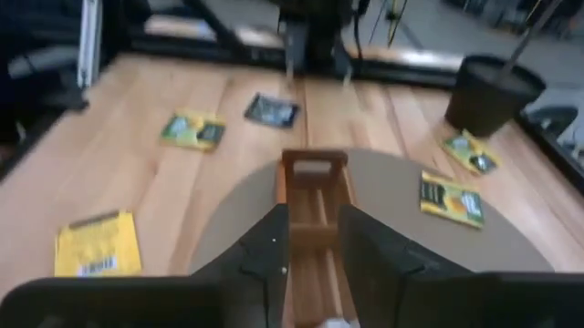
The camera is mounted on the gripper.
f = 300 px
Query: With respect to the gripper, is the black cup at pixel (x=487, y=100) located on the left or on the right?
Result: right
Query: Fingertips: closer than 39 cm to the wooden tray at pixel (x=313, y=181)?
Result: yes
Query: How far in the gripper's pointing direction does the black cup at pixel (x=487, y=100) lie beyond the fingertips? Roughly is fine.
Result: 34 cm
